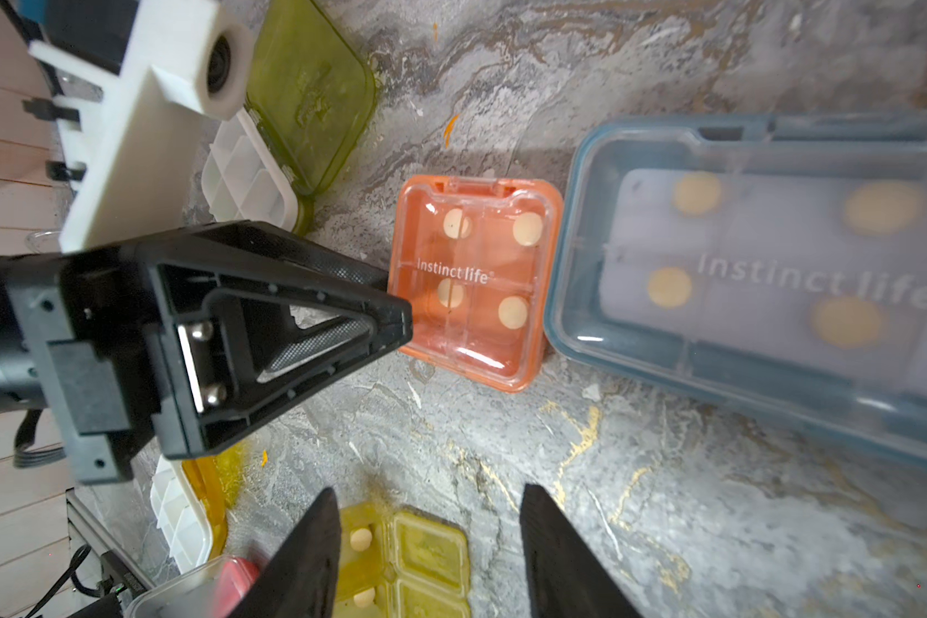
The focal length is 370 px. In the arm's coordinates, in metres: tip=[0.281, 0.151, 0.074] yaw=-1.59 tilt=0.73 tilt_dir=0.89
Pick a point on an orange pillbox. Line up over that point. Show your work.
Orange pillbox: pixel (476, 231)
Where the gripper would land: (531, 428)
Error right in the image ≈ -0.016 m
Error up in the image ≈ 0.072 m
Image right, in the arm's axes = (cos(yaw), sin(yaw)) = (cos(-1.59), sin(-1.59)) = (-0.019, -1.000)
Image up, in the arm's axes = (-sin(yaw), cos(yaw)) = (1.000, -0.019)
Move = error right * image right + error up * image up = -0.016 * (-0.019, -1.000) + 0.072 * (1.000, -0.019) = (0.072, 0.015) m
Target = tip + move = (0.281, 0.151) + (0.072, 0.015) = (0.353, 0.166) m
Length of the move = sqrt(0.072^2 + 0.015^2) = 0.074 m
Lined up before the move (within 0.02 m)? 0.074 >= 0.02, so no
